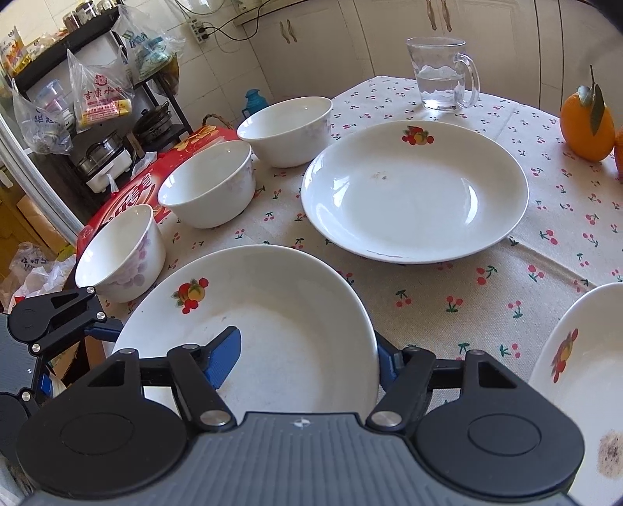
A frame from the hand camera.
Work out how far the point at (x=485, y=273) is from the camera's viewpoint.
a. 0.165 meters
b. 0.045 meters
c. 0.024 meters
d. 0.087 meters
Answer: a
what depth is the point at (x=536, y=168) at
a. 0.128 meters
b. 0.326 meters
c. 0.205 meters
Answer: c
Tell me if the point at (x=257, y=266) is beyond 0.3 meters from the camera.
a. No
b. Yes
Answer: a
At what distance from the camera does the point at (x=398, y=276) appear?
a. 0.095 meters
b. 0.048 meters
c. 0.188 meters
Answer: c
